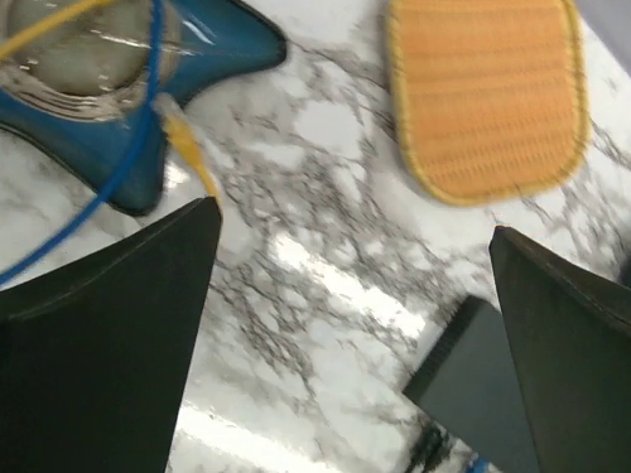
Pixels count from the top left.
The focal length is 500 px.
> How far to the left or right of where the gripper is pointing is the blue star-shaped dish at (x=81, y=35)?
left: 16.5 cm
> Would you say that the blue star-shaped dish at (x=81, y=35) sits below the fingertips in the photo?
no
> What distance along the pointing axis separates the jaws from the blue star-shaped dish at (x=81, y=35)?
16.7 cm
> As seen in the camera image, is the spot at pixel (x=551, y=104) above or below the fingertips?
above
